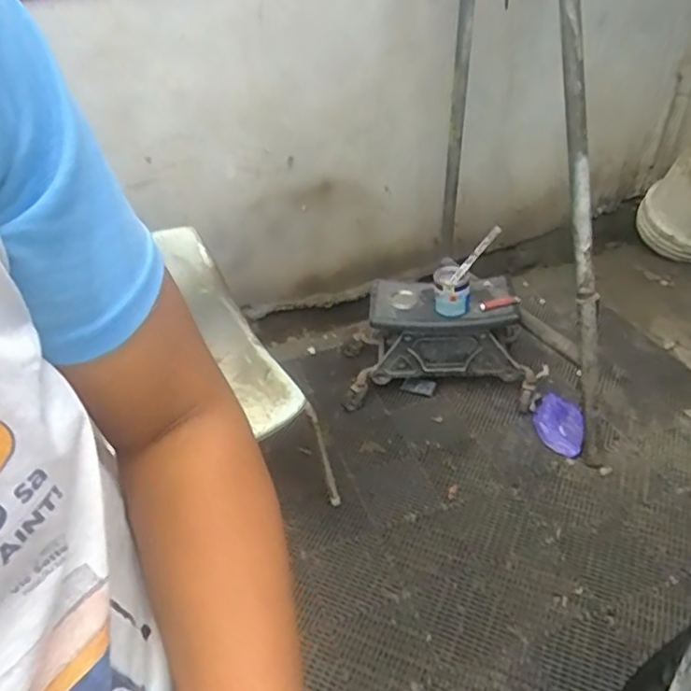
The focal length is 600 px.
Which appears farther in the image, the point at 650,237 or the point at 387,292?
the point at 650,237

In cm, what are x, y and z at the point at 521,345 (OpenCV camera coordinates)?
(59.8, 0.2, 205.4)

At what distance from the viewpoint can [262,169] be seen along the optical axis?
2036 millimetres

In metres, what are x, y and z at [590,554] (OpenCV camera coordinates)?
(0.610, 0.520, 1.505)

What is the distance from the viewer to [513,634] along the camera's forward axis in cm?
137.2

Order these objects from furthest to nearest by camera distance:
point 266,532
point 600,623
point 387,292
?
point 387,292
point 600,623
point 266,532

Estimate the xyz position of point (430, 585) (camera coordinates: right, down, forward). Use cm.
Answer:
(20.6, 58.7, 147.6)

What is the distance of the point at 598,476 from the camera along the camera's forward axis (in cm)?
168.7

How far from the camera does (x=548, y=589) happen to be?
56.64 inches

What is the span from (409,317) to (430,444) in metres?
0.392

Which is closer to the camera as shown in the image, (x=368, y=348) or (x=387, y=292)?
(x=387, y=292)

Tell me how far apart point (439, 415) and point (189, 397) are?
163.9 cm

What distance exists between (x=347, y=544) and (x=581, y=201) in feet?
3.469

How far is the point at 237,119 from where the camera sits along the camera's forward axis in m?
2.005

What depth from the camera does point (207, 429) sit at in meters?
0.350

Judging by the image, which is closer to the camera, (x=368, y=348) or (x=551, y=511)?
(x=551, y=511)

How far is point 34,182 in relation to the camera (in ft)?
0.828

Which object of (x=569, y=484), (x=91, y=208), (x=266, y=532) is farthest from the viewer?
(x=569, y=484)

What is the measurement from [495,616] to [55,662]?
1.323 metres

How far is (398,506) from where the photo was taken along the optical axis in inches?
65.75

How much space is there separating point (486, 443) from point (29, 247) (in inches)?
67.16

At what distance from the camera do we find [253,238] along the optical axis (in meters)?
2.336

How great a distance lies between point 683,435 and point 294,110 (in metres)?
1.548
